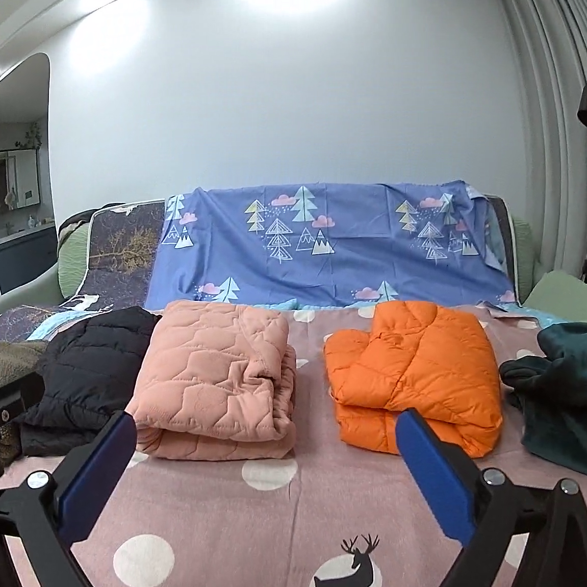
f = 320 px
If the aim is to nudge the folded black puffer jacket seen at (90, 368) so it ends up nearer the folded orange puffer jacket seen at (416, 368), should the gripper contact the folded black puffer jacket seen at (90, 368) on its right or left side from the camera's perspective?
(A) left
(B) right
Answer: A
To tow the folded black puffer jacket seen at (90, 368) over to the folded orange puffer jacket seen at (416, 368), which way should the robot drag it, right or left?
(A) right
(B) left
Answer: A
